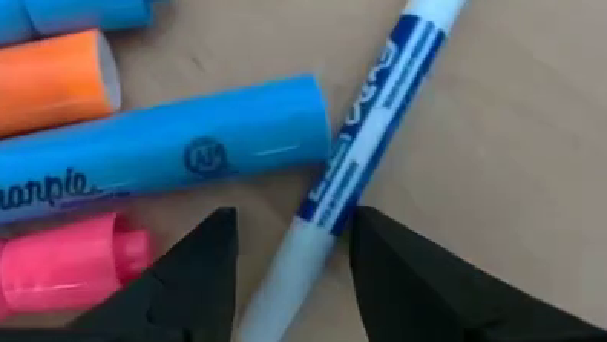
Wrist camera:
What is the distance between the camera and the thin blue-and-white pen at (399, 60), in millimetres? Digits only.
101
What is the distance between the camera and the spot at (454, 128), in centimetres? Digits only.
10.9
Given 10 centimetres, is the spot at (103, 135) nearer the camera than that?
Yes
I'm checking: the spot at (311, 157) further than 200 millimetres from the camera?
No
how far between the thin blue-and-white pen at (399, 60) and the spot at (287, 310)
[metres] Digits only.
0.055
